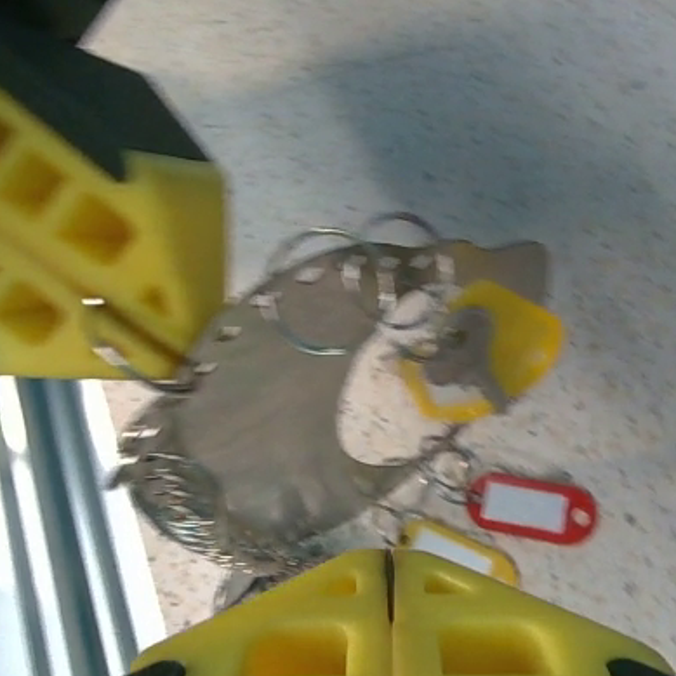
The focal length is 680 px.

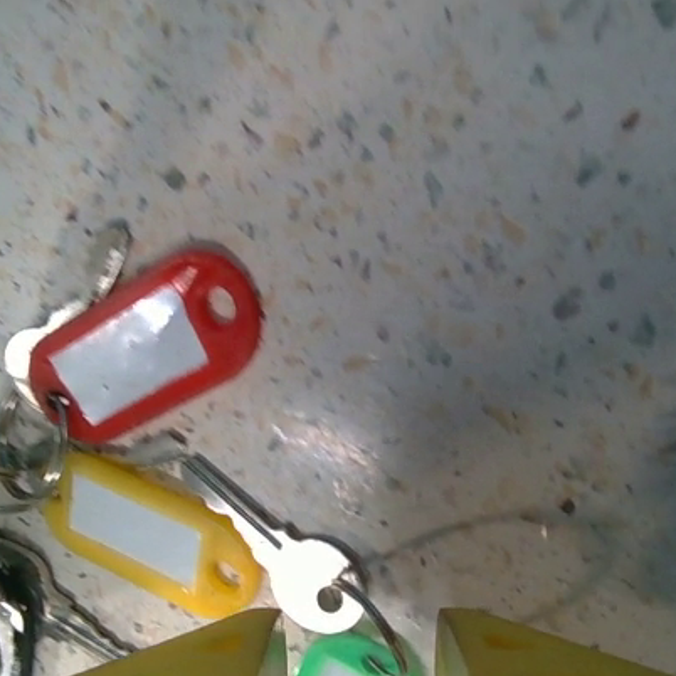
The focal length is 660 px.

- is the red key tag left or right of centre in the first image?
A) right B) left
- A
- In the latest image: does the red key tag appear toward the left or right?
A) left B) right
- A
